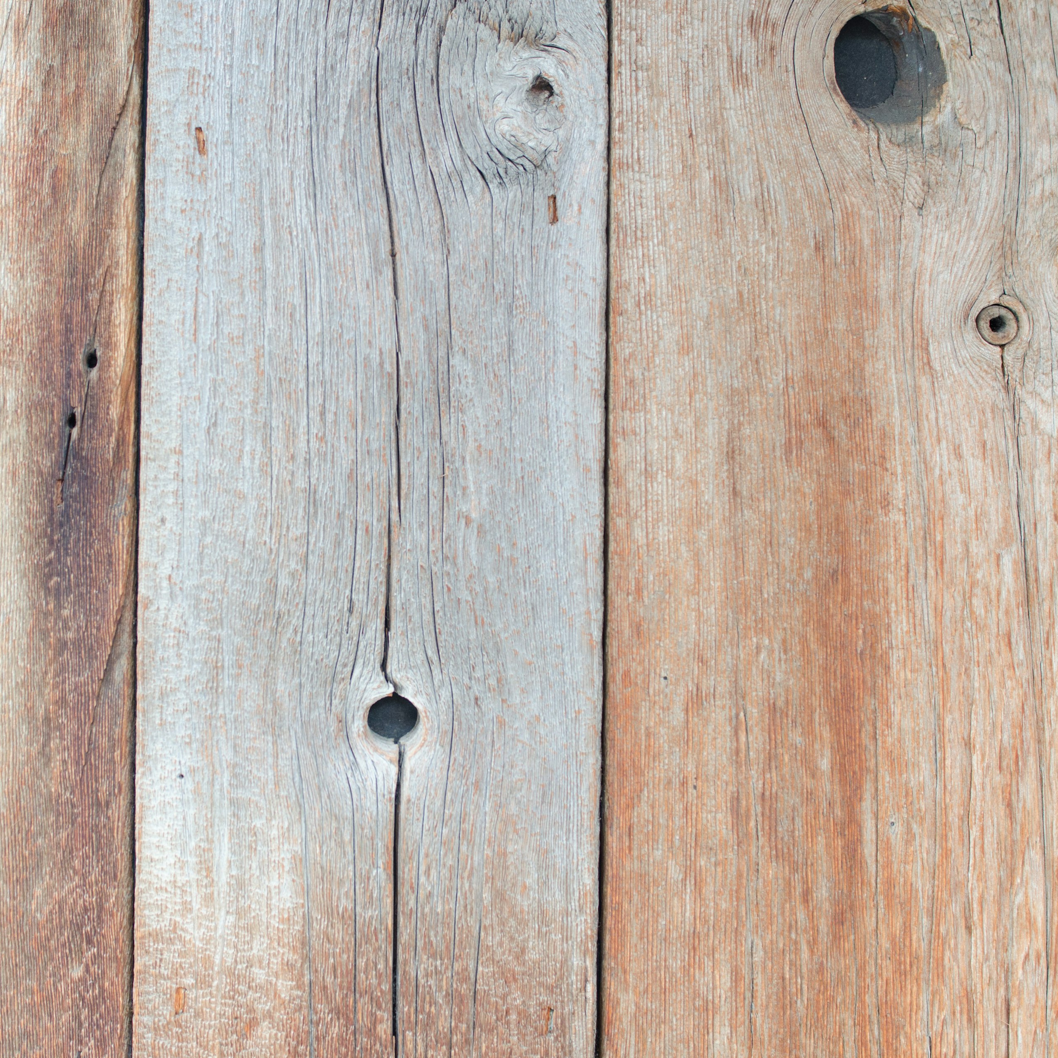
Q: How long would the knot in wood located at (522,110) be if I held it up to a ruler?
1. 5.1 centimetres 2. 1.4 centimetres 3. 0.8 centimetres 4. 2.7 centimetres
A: 1. 5.1 centimetres
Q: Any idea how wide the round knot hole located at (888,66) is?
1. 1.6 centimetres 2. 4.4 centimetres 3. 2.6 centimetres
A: 2. 4.4 centimetres
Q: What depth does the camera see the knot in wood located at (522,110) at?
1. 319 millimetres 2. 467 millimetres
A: 2. 467 millimetres
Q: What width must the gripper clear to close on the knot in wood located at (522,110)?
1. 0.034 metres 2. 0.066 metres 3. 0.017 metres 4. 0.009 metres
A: 1. 0.034 metres
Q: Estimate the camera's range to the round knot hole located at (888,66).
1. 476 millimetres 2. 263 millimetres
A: 1. 476 millimetres
